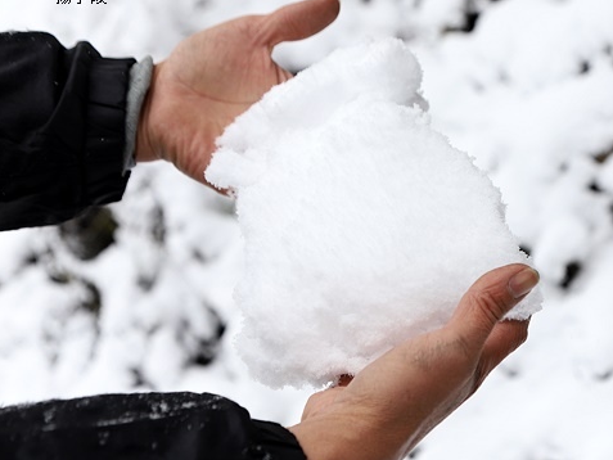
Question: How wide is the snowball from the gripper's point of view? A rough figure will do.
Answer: 17 cm

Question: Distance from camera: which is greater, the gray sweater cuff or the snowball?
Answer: the gray sweater cuff

